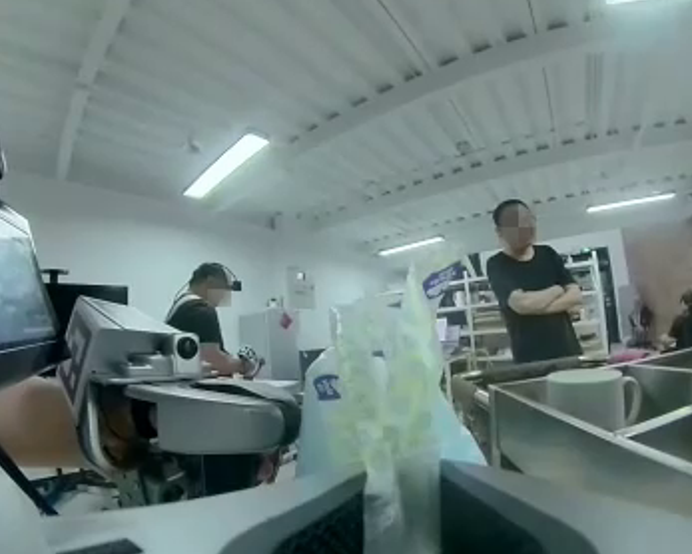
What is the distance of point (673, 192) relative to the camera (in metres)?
1.84

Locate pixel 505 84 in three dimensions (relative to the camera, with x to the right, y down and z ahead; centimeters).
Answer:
(91.8, -123.4, 153.6)

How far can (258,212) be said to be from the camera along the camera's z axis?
3693 mm

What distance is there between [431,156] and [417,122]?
0.47m

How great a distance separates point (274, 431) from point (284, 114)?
7.539ft

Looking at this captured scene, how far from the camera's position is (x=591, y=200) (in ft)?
8.09

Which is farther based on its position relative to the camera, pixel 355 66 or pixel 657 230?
pixel 657 230

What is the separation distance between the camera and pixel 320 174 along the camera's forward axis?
9.305 feet

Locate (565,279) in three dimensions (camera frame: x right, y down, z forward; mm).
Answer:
(980, -3, 1122)

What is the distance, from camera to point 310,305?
3.80 m

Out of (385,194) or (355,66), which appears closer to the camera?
(355,66)

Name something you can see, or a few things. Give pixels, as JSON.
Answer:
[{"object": "shelf", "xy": [685, 475]}, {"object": "bag", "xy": [377, 393]}]

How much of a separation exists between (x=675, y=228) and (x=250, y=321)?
190.51 inches

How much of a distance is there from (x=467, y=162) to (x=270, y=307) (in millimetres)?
2397

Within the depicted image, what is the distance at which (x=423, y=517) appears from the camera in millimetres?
84

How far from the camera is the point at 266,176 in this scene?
8.585 ft

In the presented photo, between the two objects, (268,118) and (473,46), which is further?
(268,118)

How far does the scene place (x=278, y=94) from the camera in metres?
1.85
